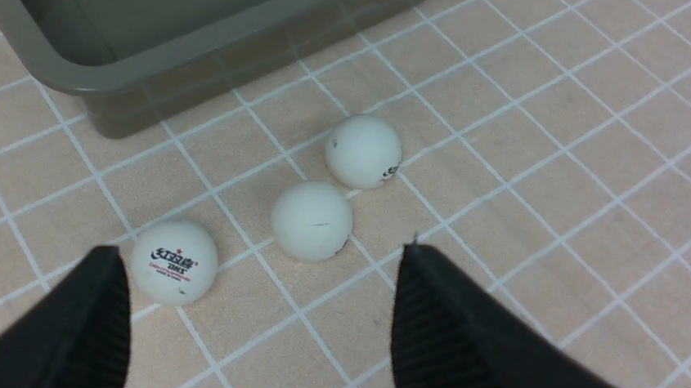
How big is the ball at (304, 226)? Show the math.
Real size ~ 3.9 cm
Endpoints: (282, 249), (340, 192)
Size in the image = sqrt((340 - 282)**2 + (249 - 192)**2) = 81 px
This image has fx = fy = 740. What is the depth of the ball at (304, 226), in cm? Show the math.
Depth = focal length * real size / size in the image = 740 * 3.9 / 81 = 35.6 cm
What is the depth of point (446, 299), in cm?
9.5
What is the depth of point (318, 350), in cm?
33.4
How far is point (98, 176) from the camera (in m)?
0.381
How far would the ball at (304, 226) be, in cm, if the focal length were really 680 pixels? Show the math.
Depth = focal length * real size / size in the image = 680 * 3.9 / 81 = 32.7 cm
